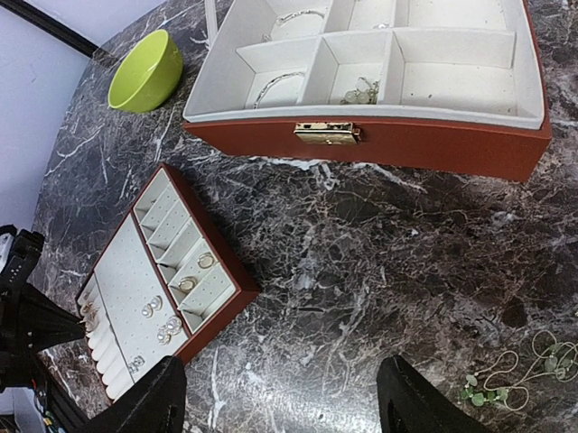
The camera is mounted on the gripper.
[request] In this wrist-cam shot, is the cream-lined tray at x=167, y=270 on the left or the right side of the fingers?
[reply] Left!
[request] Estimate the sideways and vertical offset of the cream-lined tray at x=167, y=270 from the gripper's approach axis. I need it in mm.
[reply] It's 94mm left and 57mm down.
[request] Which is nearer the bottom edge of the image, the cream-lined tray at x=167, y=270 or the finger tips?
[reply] The finger tips are nearer the bottom of the image than the cream-lined tray at x=167, y=270.
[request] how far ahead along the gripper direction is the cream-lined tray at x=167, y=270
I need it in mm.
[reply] That'd be 137mm.
